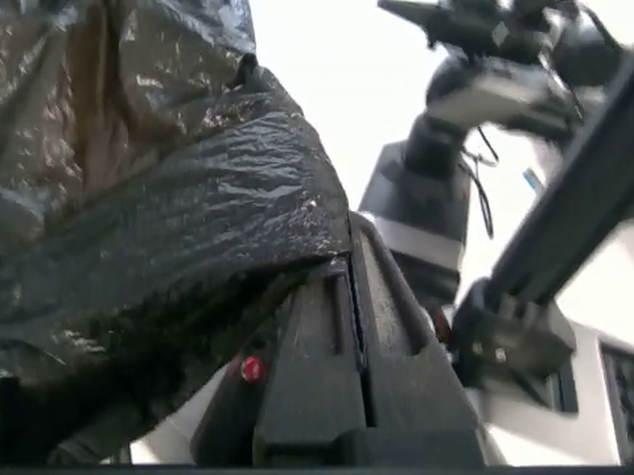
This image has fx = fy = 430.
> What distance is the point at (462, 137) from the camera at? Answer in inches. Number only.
22.6
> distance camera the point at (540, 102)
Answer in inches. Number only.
20.7
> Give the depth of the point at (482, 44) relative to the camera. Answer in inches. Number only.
20.6
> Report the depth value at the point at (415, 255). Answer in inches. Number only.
21.2
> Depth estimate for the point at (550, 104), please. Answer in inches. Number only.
20.7
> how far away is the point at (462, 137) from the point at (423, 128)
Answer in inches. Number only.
2.1
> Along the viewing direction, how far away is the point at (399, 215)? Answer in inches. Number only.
22.7
